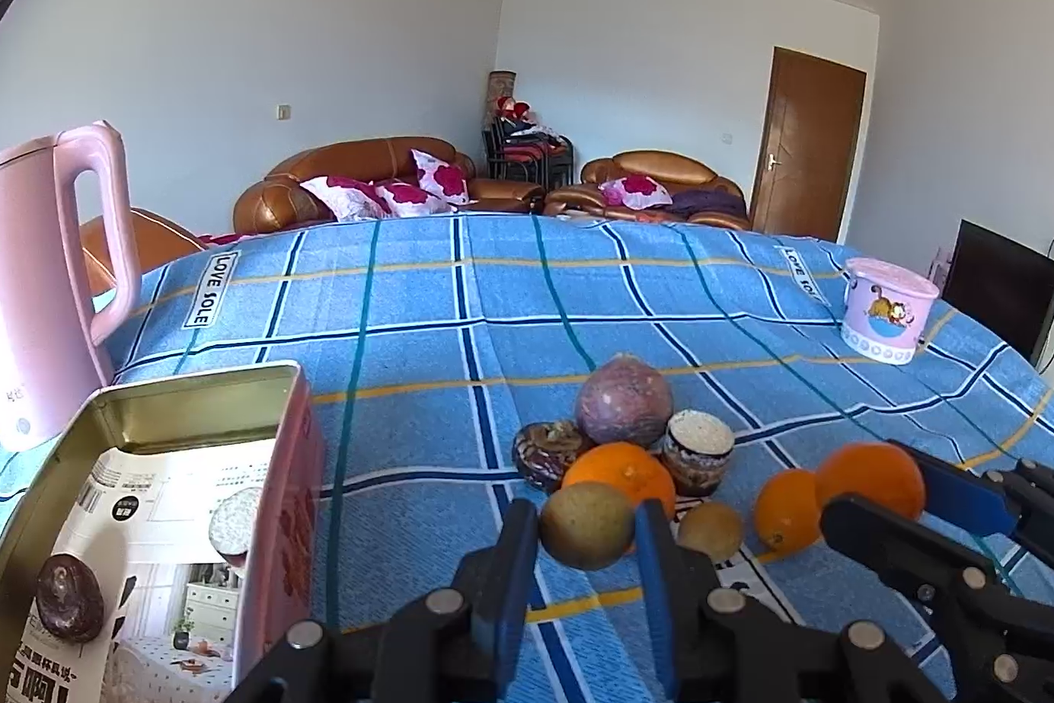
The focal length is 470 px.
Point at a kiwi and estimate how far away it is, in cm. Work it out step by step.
Location: (588, 519)
Edge pixels: (586, 482), (586, 570)
Size in pixels = 570 - 482 = 88 px
Actual size ~ 2.4 cm
Distance from the camera = focal length * actual size / size in pixels = 470 * 2.4 / 88 = 12.8 cm
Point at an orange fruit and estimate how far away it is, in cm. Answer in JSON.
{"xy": [875, 471], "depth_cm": 11.4}
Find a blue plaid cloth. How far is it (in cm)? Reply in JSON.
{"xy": [486, 316], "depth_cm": 34.4}
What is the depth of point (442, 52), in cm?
293.9
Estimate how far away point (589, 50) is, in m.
3.450
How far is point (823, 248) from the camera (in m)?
0.546
